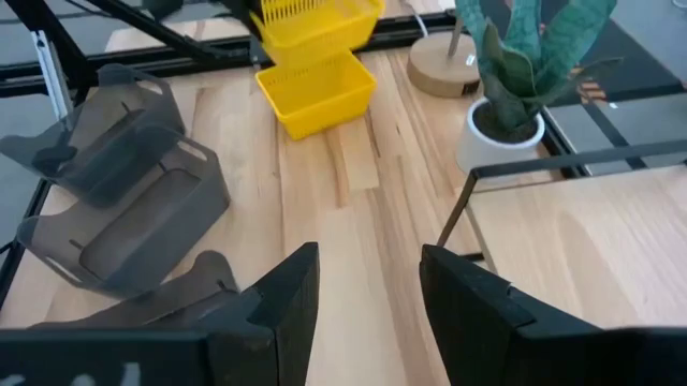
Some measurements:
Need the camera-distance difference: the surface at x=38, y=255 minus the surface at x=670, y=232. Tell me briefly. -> Just about 9.1 cm.
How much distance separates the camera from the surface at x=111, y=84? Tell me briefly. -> The depth is 55.5 cm.
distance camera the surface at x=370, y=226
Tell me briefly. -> I'd estimate 44.6 cm.
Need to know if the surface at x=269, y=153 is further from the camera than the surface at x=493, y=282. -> Yep.
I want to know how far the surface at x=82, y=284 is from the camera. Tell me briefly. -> The depth is 34.6 cm.
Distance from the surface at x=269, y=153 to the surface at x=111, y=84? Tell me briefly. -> It's about 28.9 cm.
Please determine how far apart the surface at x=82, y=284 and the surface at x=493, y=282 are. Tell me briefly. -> About 40.2 cm apart.
